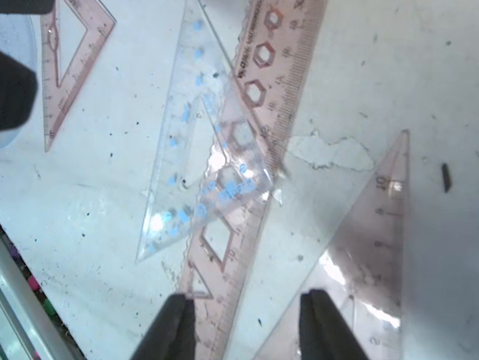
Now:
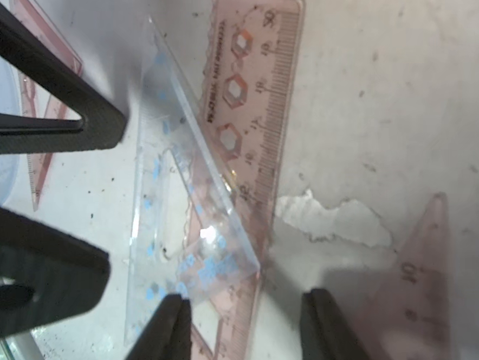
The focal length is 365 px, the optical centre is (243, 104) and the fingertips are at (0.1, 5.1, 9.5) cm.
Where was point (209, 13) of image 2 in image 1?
out of view
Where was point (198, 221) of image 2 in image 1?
[221, 155]
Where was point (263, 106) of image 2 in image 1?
[287, 67]
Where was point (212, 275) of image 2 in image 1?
[228, 197]
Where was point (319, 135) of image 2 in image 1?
[329, 91]
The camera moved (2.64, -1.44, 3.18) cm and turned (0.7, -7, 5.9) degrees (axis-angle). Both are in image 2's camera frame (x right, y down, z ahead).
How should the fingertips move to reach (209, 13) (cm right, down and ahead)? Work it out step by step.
Match in image 1: out of view, so can't triangulate
Estimated depth ≈ 11.7 cm
Right of the camera ≈ -1.1 cm
Down from the camera ≈ -2.7 cm
Offset = (right, down, depth) - fingertips = (-1.1, -2.7, 11.7) - (0.1, 5.1, 9.5) = (-1.2, -7.8, 2.2) cm
If I closed now, would that point be between the fingertips? no
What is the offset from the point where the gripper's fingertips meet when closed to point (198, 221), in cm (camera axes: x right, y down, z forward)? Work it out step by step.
Match in image 1: (221, 155)
Lens distortion: small
With the camera's turn undone = (221, 155) rotated by (-0.7, 7, -5.9) degrees = (271, 159)
Disparity in x = 271 - 198 = 73 px
Pixels from centre = 271 - 243 = 28 px
Depth = (focal length · move right - pixels from centre · move ahead) / disparity = (365 · 2.64 - 28 · 3.18) / 73 = (963.6 - 89.04) / 73 = 874.56 / 73 = 12.0 cm
Right of the camera ≈ -1.5 cm
Down from the camera ≈ 3.6 cm
Offset = (right, down, depth) - fingertips = (-1.5, 3.6, 12.0) - (0.1, 5.1, 9.5) = (-1.6, -1.5, 2.5) cm
If I closed now, would that point be between the fingertips? no
